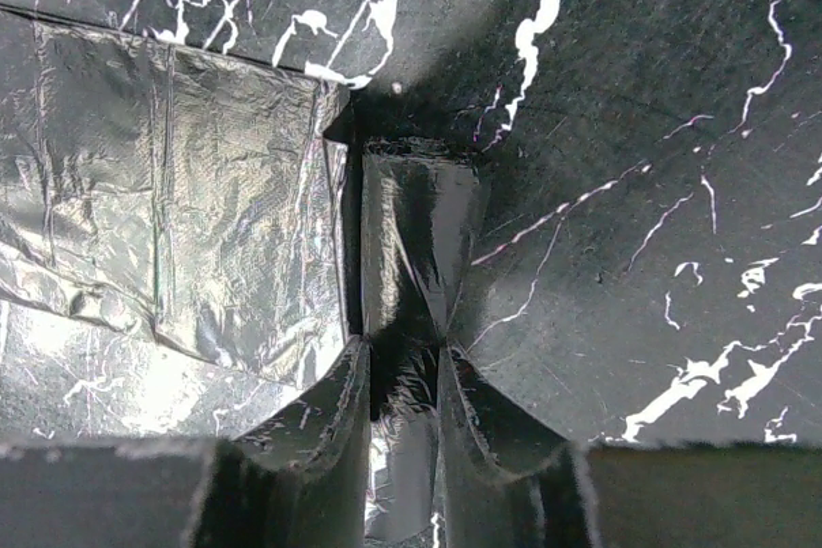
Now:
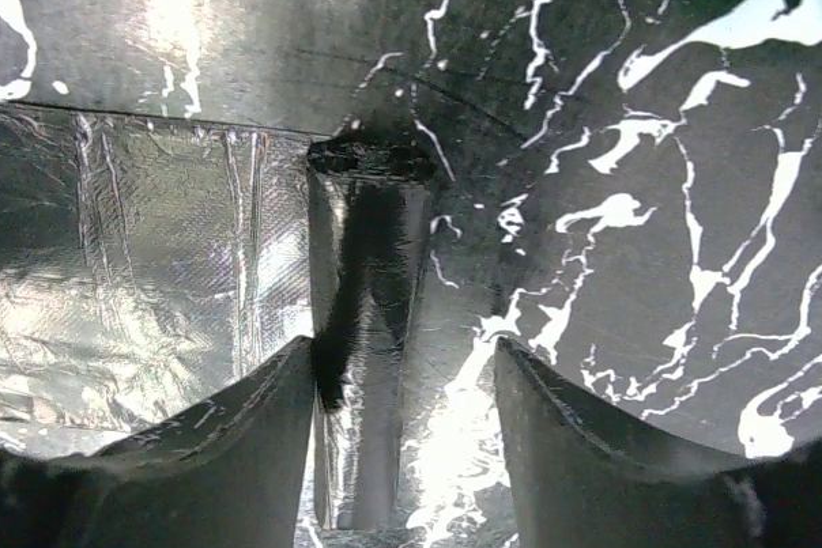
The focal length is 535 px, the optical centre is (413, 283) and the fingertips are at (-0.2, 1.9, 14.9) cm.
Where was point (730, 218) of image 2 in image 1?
out of view
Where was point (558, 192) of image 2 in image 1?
[807, 262]
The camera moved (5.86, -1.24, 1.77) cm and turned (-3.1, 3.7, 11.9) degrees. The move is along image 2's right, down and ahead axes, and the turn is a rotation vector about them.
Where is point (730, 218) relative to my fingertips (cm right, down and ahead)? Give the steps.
Match in image 1: out of view, so can't triangulate
Depth ≈ 13.4 cm
Right of the camera = (x - centre x) * depth / focal length = (730 - 413) * 13.4 / 535 = 7.9 cm
Down from the camera = (y - centre y) * depth / focal length = (218 - 283) * 13.4 / 535 = -1.6 cm
Offset = (right, down, depth) - fingertips = (7.9, -1.6, 13.4) - (-0.2, 1.9, 14.9) = (8.1, -3.5, -1.5) cm
Would the fingertips close on that exact spot? no
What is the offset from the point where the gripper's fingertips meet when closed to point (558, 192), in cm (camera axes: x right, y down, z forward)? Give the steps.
Match in image 1: (807, 262)
Lens distortion: small
Corrected for the turn = (807, 262) rotated by (3.1, -3.7, -11.9) degrees = (744, 160)
Disparity in x = 744 - 558 = 186 px
Pixels from centre = 744 - 413 = 331 px
Depth = (focal length * move right - pixels from centre * move ahead) / disparity = (535 * 5.86 - 331 * 1.77) / 186 = (3135.1 - 585.87) / 186 = 2549.23 / 186 = 13.7 cm
Right of the camera = (x - centre x) * depth / focal length = (558 - 413) * 13.7 / 535 = 3.7 cm
Down from the camera = (y - centre y) * depth / focal length = (192 - 283) * 13.7 / 535 = -2.3 cm
Offset = (right, down, depth) - fingertips = (3.7, -2.3, 13.7) - (-0.2, 1.9, 14.9) = (3.9, -4.2, -1.2) cm
Would the fingertips close on that exact spot? no
